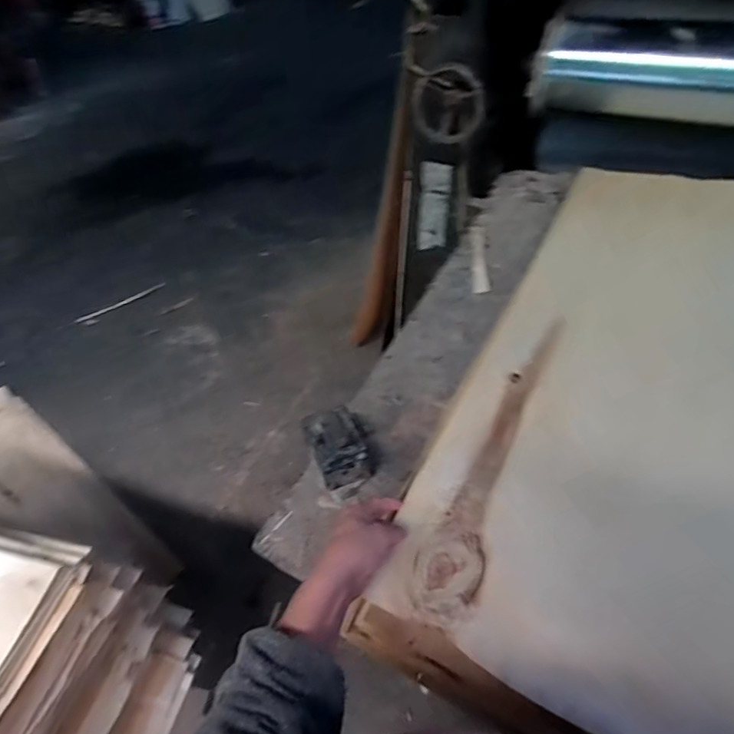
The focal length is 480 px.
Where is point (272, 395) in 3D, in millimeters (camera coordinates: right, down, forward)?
(-346, 107, 1762)

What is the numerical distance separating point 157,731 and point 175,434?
0.969m

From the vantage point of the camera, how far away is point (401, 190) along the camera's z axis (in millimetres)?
1402

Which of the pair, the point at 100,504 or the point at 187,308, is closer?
the point at 100,504

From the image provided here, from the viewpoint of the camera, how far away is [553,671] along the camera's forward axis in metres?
0.450

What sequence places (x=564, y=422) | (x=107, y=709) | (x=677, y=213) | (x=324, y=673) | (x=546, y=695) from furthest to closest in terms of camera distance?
(x=677, y=213), (x=107, y=709), (x=564, y=422), (x=546, y=695), (x=324, y=673)

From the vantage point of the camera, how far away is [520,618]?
1.589 feet

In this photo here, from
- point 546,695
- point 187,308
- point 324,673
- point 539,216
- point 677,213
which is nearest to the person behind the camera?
point 324,673

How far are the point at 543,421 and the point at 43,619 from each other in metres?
0.795

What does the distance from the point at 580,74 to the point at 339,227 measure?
4.264ft

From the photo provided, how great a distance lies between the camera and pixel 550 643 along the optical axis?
0.473m

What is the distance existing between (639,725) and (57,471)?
1.759 m

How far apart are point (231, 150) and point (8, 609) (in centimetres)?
227.1

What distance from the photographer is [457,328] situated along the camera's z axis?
91.9 centimetres

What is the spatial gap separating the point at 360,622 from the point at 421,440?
0.298 m

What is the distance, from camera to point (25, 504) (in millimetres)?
1506

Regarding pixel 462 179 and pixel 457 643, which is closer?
pixel 457 643

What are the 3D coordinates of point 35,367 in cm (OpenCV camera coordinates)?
(-130.9, 0.2, 186.7)

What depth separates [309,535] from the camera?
65.3 centimetres

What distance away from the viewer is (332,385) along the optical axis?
1766 millimetres

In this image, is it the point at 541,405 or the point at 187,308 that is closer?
the point at 541,405

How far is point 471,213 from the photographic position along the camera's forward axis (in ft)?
4.076

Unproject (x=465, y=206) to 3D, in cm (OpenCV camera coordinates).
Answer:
(25.0, -40.6, 126.9)
